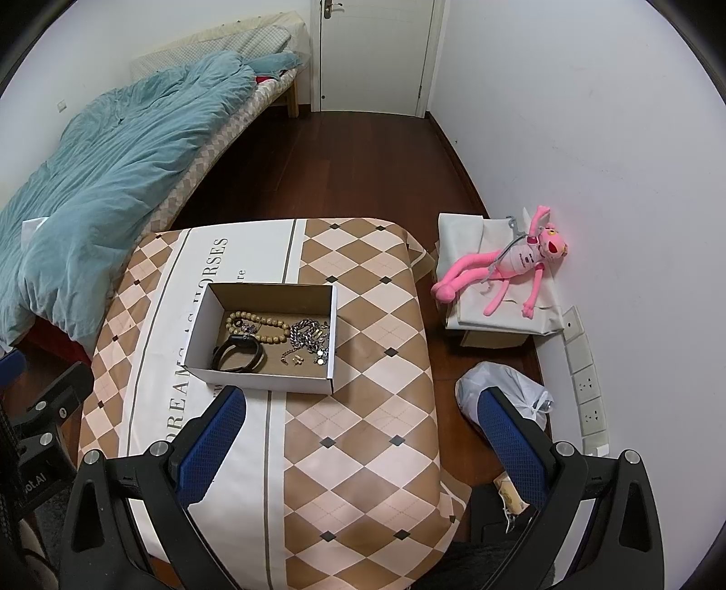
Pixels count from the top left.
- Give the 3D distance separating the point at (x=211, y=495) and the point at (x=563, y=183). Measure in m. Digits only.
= 1.021
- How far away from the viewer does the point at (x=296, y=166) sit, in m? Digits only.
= 1.360
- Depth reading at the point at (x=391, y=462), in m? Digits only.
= 0.290
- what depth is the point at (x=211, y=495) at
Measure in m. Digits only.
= 0.251
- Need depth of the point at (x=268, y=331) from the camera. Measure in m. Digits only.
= 0.373
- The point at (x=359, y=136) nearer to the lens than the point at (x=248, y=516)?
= no
